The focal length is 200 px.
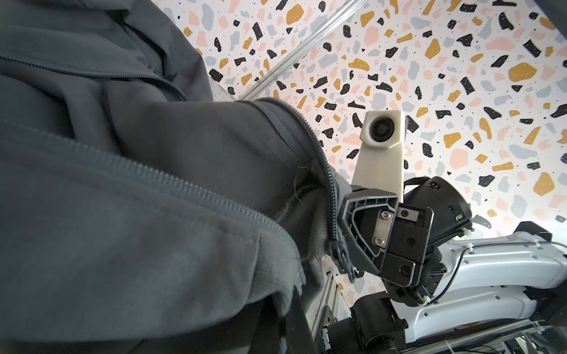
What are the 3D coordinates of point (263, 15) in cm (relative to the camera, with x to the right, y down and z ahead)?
(-4.9, -49.0, 60.4)

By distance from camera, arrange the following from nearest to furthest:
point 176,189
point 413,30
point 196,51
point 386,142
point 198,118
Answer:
point 176,189
point 198,118
point 386,142
point 196,51
point 413,30

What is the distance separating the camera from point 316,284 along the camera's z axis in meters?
0.109

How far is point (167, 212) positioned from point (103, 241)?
0.018 metres

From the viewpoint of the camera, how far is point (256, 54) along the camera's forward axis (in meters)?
0.706

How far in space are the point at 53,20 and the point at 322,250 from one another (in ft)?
1.000

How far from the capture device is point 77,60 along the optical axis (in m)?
0.187

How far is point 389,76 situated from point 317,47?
0.286 metres

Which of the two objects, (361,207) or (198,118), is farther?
(361,207)

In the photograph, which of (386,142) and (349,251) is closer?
(349,251)

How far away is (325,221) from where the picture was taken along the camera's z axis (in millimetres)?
112

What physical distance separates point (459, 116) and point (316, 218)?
0.814 m

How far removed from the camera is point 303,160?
113mm

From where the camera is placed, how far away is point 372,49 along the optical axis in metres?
0.718

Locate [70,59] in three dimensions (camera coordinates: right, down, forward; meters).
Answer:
(-0.192, -0.110, 0.182)

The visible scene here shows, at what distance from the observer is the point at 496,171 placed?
61.1 cm

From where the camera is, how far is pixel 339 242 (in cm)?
11.2
